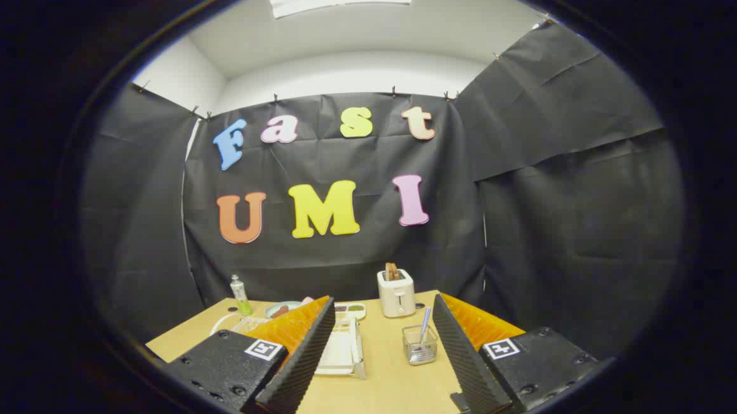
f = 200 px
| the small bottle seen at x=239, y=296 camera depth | 64 cm |
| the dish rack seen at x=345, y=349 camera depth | 42 cm |
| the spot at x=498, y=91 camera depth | 70 cm |
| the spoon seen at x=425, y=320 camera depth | 40 cm |
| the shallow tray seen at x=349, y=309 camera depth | 71 cm |
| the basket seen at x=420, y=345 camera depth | 33 cm |
